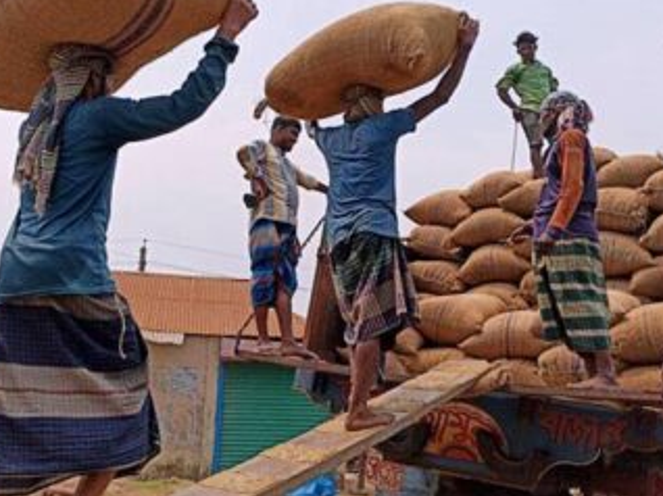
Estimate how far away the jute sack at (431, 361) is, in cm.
459.4
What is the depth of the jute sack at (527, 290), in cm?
477.7
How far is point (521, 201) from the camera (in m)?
5.051
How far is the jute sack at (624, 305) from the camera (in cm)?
410.7
